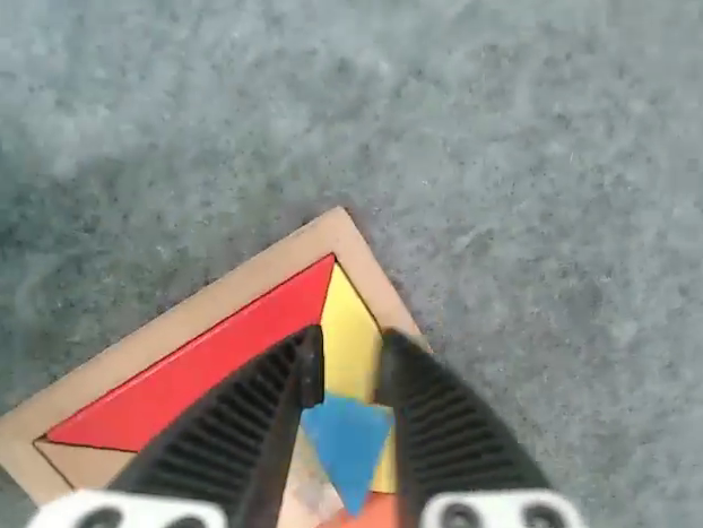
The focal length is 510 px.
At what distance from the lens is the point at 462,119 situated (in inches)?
6.40

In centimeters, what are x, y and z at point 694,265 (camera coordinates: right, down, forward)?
(12.5, 0.0, 18.2)

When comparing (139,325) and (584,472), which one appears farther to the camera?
(584,472)

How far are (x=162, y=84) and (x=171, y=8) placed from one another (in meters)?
0.021

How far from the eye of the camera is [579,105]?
0.168 m

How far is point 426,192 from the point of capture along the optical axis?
0.164 meters

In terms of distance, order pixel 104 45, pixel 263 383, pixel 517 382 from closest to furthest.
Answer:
pixel 263 383, pixel 104 45, pixel 517 382

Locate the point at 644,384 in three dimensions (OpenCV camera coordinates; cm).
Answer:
(10.8, 4.5, 18.6)

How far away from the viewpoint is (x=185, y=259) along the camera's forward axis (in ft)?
0.511

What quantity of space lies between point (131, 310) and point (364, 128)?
0.294ft

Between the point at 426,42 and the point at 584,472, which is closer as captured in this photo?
the point at 426,42

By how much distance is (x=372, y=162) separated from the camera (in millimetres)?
160

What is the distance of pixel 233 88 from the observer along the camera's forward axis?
0.496 ft

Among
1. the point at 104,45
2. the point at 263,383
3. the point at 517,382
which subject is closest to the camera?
the point at 263,383

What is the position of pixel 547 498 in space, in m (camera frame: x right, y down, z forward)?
(0.029, 0.035, 0.076)

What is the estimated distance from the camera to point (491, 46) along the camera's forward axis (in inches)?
6.33

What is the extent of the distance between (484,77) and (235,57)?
0.077 meters

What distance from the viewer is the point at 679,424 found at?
7.49 inches

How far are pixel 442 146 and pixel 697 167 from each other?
94mm

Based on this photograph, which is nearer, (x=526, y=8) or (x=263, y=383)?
(x=263, y=383)

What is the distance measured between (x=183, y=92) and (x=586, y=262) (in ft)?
0.465

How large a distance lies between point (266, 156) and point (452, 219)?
63 millimetres

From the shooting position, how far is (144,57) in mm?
147
